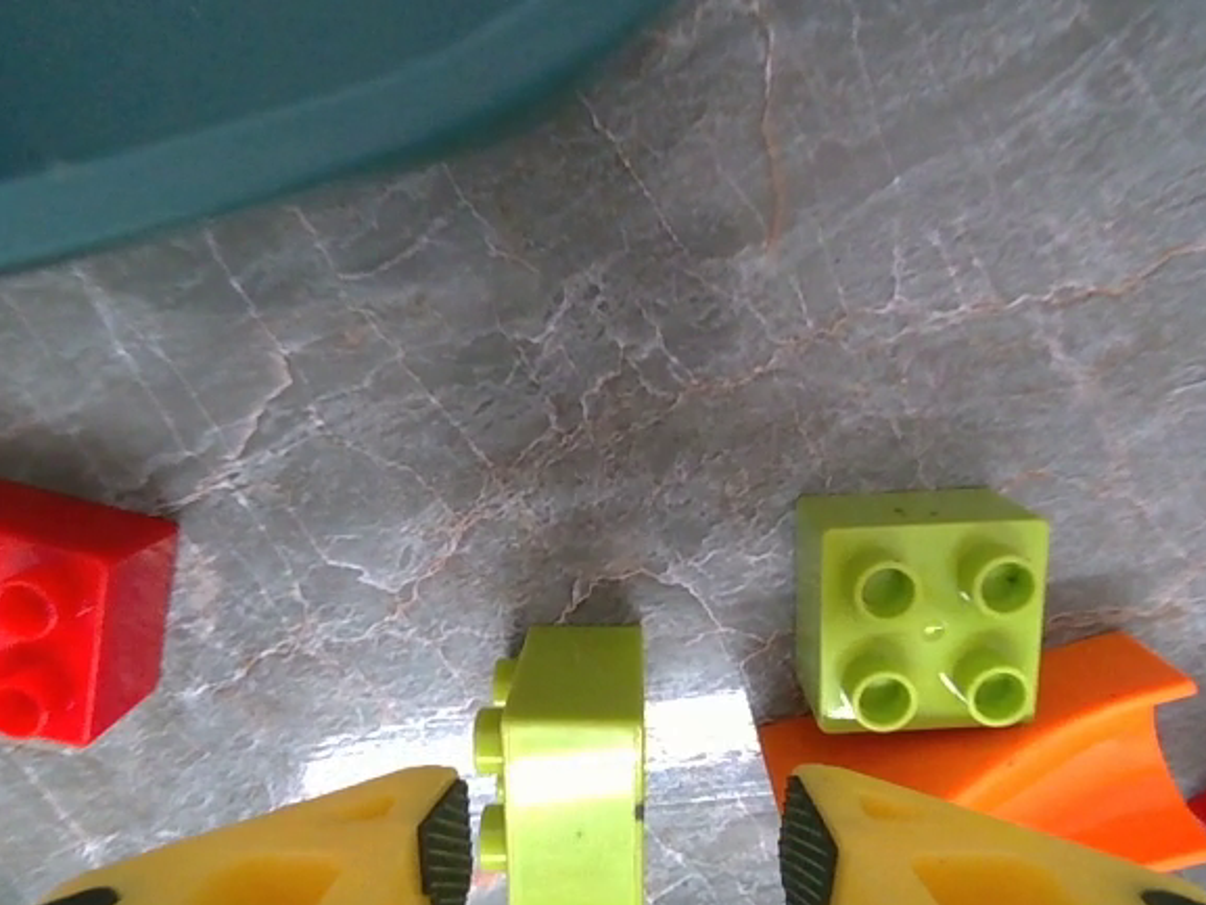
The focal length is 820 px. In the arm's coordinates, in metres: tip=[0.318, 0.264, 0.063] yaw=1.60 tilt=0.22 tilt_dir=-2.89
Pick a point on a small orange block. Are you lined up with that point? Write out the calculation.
Small orange block: at (1081, 774)
Where the gripper would land: (631, 741)
Offset right in the picture ~ 0.067 m
Offset up in the picture ~ -0.014 m
Picture right, in the arm's axes = (cos(yaw), sin(yaw)) = (cos(1.60), sin(1.60)) = (-0.029, 1.000)
Picture up, in the arm's axes = (-sin(yaw), cos(yaw)) = (-1.000, -0.029)
Move = offset right * picture right + offset up * picture up = 0.067 * (-0.029, 1.000) + (-0.014) * (-1.000, -0.029) = (0.012, 0.067) m
Goal = tip + move = (0.318, 0.264) + (0.012, 0.067) = (0.330, 0.331) m
Distance to move = sqrt(0.012**2 + 0.067**2) = 0.068 m
Lined up (within 0.02 m)? 0.068 >= 0.02, so no
